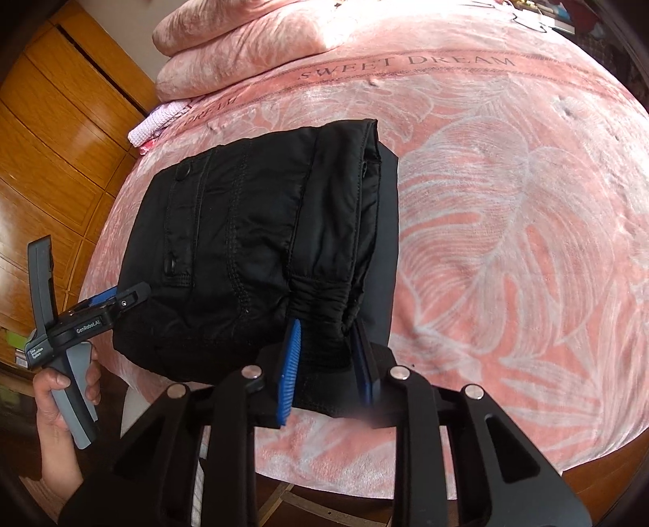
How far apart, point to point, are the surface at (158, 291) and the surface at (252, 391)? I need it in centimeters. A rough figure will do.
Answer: 17 cm
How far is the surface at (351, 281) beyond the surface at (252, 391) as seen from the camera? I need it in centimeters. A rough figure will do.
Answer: 7 cm
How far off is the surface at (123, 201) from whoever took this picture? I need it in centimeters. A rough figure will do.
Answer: 54 cm
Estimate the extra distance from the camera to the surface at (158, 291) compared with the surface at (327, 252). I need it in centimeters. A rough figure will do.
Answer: 6 cm
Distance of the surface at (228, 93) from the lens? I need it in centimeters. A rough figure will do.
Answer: 50 cm
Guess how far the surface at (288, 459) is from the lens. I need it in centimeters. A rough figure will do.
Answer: 15 cm
